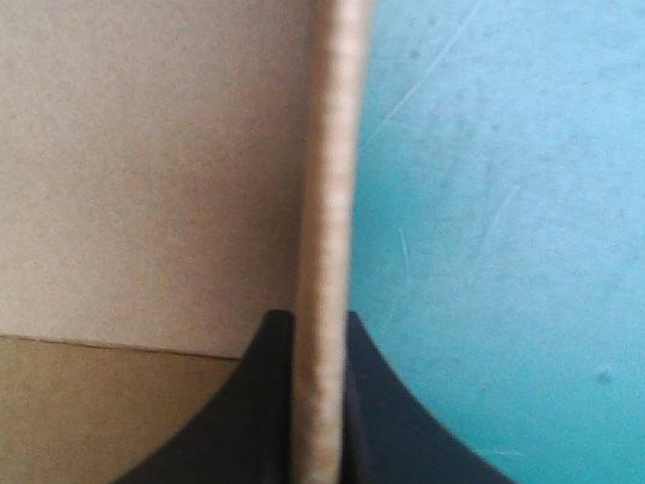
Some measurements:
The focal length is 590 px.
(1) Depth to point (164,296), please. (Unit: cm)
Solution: About 17.9 cm from the camera.
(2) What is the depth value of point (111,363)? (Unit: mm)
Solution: I'd say 179 mm.
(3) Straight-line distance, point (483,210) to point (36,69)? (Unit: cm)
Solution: The distance is about 13.1 cm.
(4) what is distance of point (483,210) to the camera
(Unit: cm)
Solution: The camera is 17.3 cm from point (483,210).
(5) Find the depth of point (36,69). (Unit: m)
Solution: 0.157 m from the camera.
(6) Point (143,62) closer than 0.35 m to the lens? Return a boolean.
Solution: true
